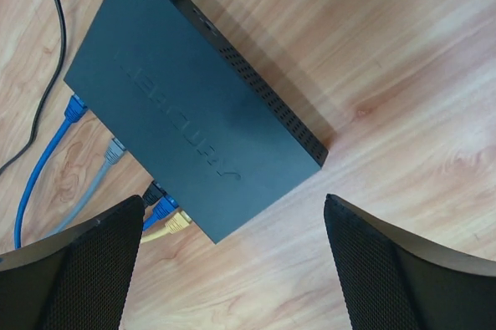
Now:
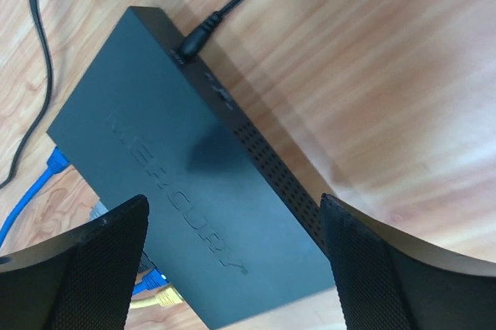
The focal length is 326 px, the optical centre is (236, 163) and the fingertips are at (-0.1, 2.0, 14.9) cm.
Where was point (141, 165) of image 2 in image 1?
[145, 93]
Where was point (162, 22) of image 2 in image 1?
out of view
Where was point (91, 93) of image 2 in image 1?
[100, 36]
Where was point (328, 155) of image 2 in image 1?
[299, 67]
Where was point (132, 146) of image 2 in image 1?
[137, 78]
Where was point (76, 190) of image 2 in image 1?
[90, 141]
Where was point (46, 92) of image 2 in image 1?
[60, 50]
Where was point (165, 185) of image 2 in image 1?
[166, 108]
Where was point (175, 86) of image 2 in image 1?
[169, 17]
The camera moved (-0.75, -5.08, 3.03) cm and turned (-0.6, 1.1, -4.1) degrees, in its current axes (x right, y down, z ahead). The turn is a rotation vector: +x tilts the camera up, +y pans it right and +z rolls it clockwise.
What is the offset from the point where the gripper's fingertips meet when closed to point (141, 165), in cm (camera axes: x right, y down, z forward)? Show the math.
In image 1: (145, 93)
Lens distortion: small
With the camera's turn undone = (145, 93) rotated by (0.6, -1.1, 4.1) degrees = (143, 82)
Parallax in y = 82 - 165 = -83 px
Pixels from centre = 82 - 163 = -81 px
Depth = (focal length · move down - pixels from centre · move ahead) / parallax = (326 · (-5.08) - (-81) · 3.03) / (-83) = (-1656.08 - (-245.43)) / (-83) = -1410.65 / (-83) = 17.0 cm
Right of the camera = (x - centre x) · depth / focal length = (141 - 236) · 17.0 / 326 = -5.0 cm
Down from the camera = (y - centre y) · depth / focal length = (165 - 163) · 17.0 / 326 = 0.1 cm
Offset = (right, down, depth) - fingertips = (-5.0, 0.1, 17.0) - (-0.1, 2.0, 14.9) = (-4.9, -1.9, 2.1) cm
Would closing now pinch that exact spot? no
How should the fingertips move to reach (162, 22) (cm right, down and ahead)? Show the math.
In image 1: out of view, so can't triangulate
Estimated depth ≈ 15.4 cm
Right of the camera = (x - centre x) · depth / focal length = (162 - 236) · 15.4 / 326 = -3.5 cm
Down from the camera = (y - centre y) · depth / focal length = (22 - 163) · 15.4 / 326 = -6.7 cm
Offset = (right, down, depth) - fingertips = (-3.5, -6.7, 15.4) - (-0.1, 2.0, 14.9) = (-3.4, -8.7, 0.5) cm
Would closing now pinch that exact spot? no
